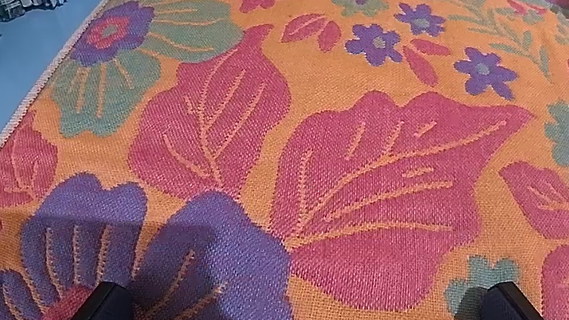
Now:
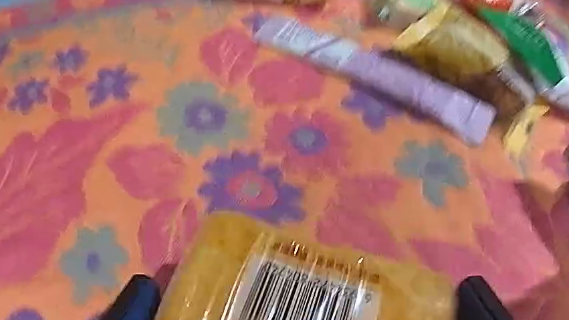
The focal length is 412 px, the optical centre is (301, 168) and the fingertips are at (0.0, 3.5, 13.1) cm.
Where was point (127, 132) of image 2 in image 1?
[518, 140]
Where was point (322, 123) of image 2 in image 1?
out of view
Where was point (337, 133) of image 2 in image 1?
out of view
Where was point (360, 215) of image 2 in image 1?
out of view
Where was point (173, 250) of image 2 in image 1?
out of view
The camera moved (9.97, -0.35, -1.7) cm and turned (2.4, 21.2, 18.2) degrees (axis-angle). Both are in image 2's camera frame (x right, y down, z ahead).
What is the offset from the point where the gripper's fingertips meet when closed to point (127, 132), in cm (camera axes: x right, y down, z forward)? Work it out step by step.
In image 1: (518, 140)
Lens distortion: too large to triangulate
Depth by eye ~ 17.6 cm
Right of the camera ~ -8.0 cm
Down from the camera ~ -1.7 cm
From the fingertips = (right, down, depth) - fingertips = (-8.0, -1.7, 17.6) - (0.0, 3.5, 13.1) = (-8.0, -5.2, 4.5) cm
Between the fingers? no
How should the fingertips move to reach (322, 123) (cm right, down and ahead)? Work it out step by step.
In image 1: out of view, so can't triangulate
Depth by eye ~ 19.1 cm
Right of the camera = (x - centre x) * depth / focal length = (322 - 301) * 19.1 / 412 = 1.0 cm
Down from the camera = (y - centre y) * depth / focal length = (123 - 168) * 19.1 / 412 = -2.1 cm
From the fingertips = (right, down, depth) - fingertips = (1.0, -2.1, 19.1) - (0.0, 3.5, 13.1) = (1.0, -5.6, 6.0) cm
Between the fingers? no
